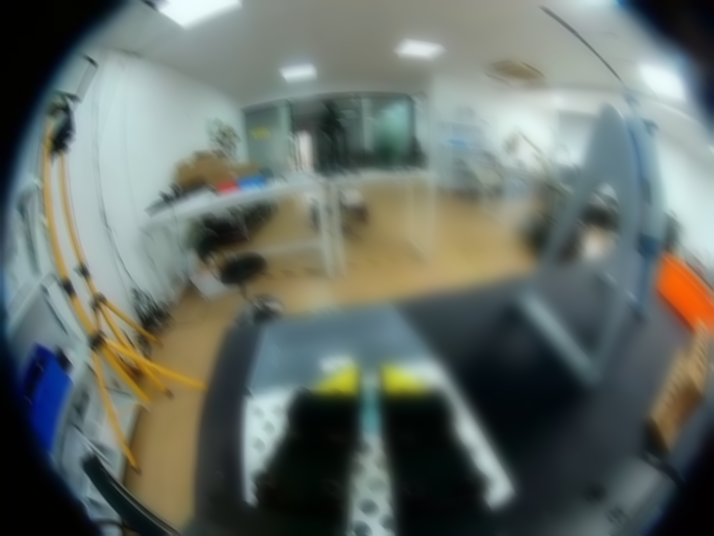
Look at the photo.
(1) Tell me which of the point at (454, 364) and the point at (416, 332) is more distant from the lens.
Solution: the point at (416, 332)
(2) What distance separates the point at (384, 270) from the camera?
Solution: 1.89 meters
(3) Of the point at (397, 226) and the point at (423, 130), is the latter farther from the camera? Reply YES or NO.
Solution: YES
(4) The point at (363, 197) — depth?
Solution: 4.15 meters
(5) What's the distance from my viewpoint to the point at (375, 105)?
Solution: 4.44 meters
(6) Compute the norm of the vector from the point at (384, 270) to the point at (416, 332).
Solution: 1.64 meters
